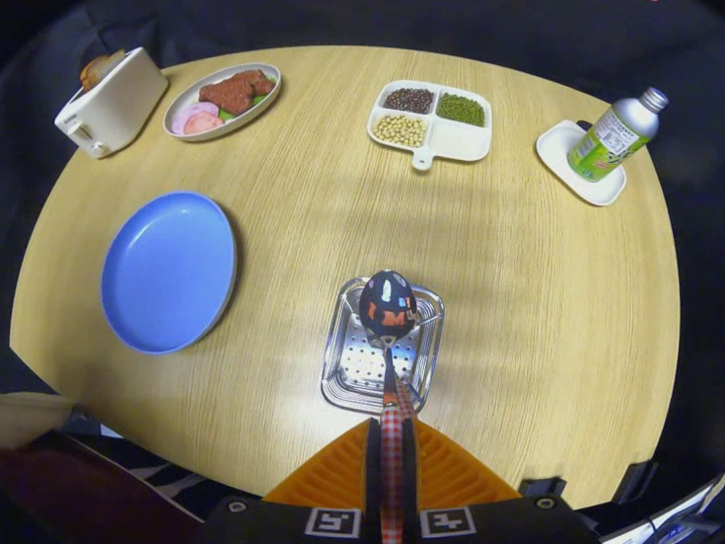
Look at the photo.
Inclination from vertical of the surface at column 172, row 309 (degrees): 89
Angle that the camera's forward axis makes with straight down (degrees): 15
